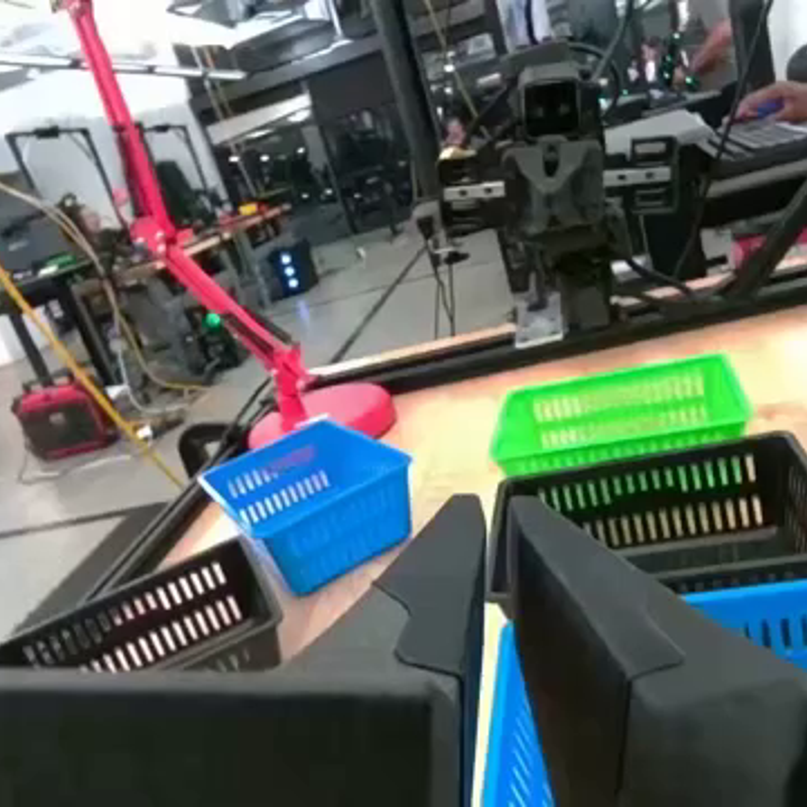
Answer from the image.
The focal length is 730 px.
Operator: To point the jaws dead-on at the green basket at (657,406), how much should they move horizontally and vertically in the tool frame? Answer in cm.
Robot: Right by 15.6 cm, down by 12.0 cm
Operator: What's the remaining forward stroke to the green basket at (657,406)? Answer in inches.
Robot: Approx. 15.5 in
